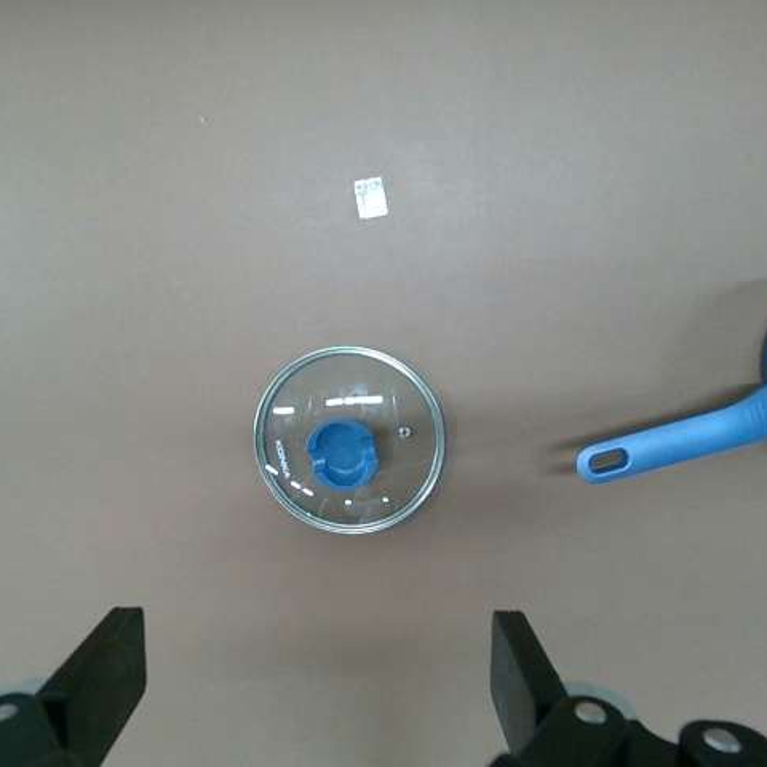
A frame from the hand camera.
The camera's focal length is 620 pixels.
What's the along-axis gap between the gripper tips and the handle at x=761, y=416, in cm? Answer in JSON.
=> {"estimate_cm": 27}
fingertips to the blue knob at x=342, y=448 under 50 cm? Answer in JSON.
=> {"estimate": true}
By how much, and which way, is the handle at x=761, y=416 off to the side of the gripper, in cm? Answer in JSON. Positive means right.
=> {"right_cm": 29}
